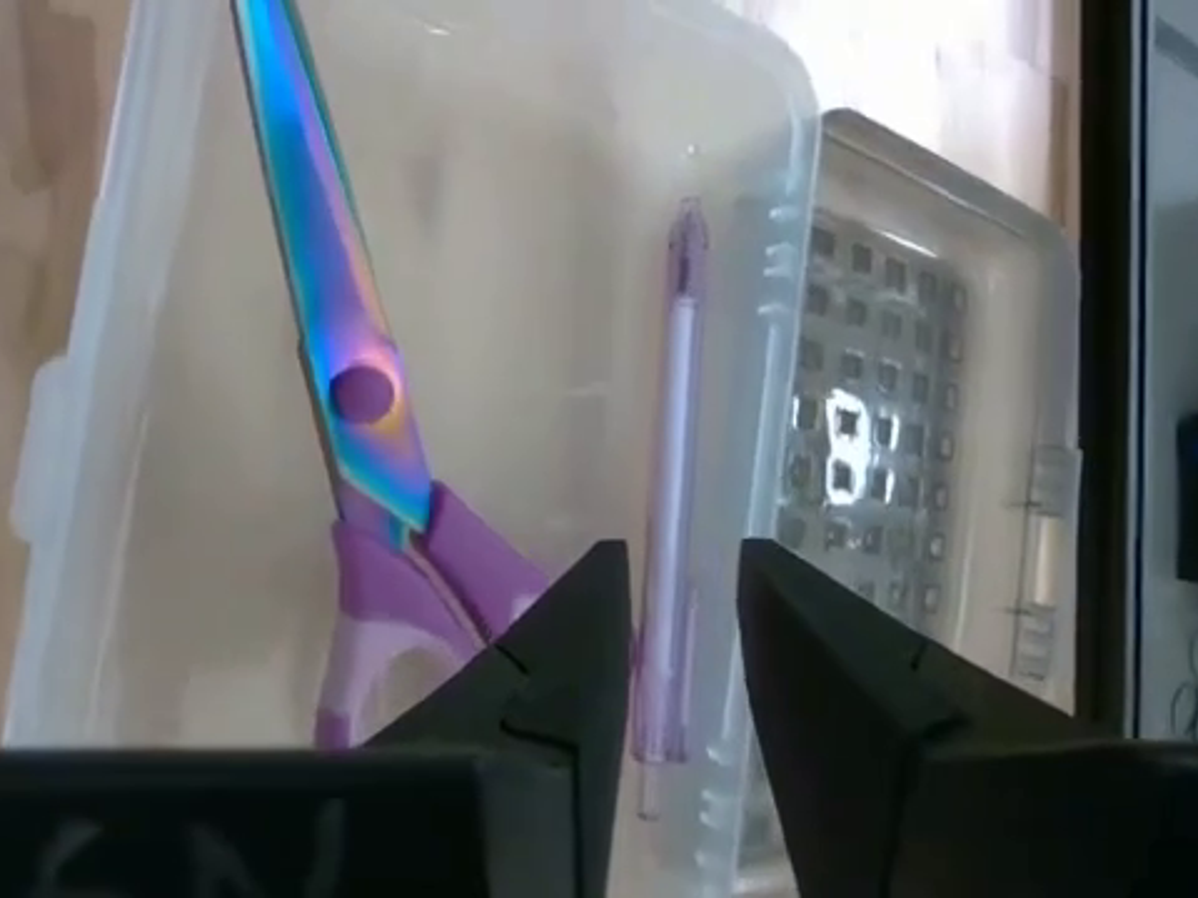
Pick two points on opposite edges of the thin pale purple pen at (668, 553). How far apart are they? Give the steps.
True size ≈ 13.6 cm
Opposite edges: (657, 762), (689, 200)
Size in the image = √((689 − 657)² + (762 − 200)²) = 563 px
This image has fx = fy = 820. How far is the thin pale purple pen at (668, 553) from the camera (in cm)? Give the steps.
Distance = focal length × true size ÷ size in the image = 820 × 13.6 ÷ 563 = 19.8 cm
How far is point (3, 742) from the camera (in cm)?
13.7
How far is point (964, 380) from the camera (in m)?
0.276
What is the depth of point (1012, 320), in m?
0.273
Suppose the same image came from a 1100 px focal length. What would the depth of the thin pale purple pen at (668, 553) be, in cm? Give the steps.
Distance = focal length × true size ÷ size in the image = 1100 × 13.6 ÷ 563 = 26.6 cm
